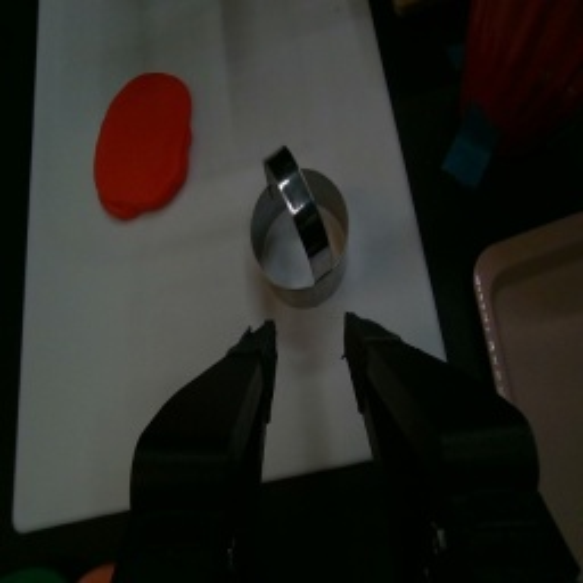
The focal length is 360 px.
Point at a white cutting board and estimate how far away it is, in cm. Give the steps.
Position in the image: (119, 317)
Opposite edges: (28, 265), (424, 265)
Size in the image = 424 - 28 = 396 px
Real size ~ 27.4 cm
Depth = focal length * real size / size in the image = 360 * 27.4 / 396 = 24.9 cm
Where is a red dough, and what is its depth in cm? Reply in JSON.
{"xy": [140, 162], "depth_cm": 25.1}
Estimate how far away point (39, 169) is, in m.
0.272
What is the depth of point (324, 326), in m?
0.219
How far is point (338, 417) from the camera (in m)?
0.207
